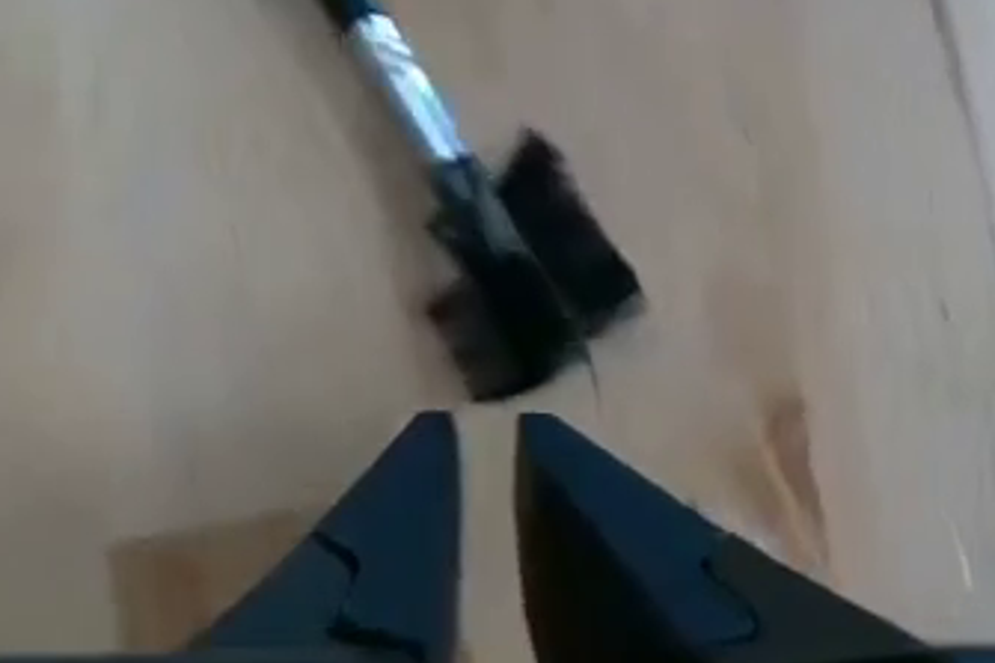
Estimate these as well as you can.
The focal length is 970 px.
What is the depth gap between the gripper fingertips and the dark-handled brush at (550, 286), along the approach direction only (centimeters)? about 1.9 centimeters
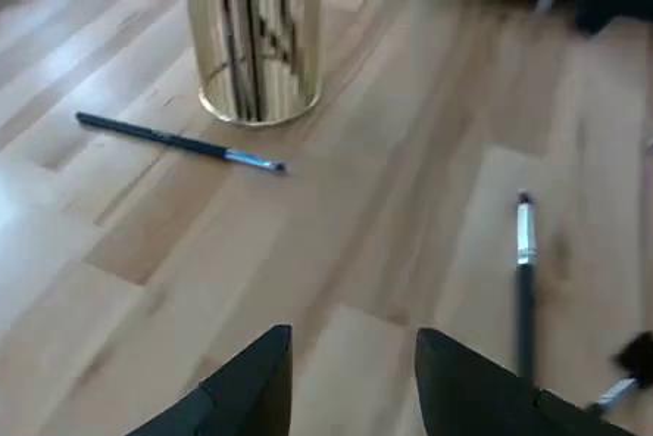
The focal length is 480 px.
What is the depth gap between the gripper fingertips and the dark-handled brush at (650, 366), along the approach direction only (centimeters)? about 8.7 centimeters
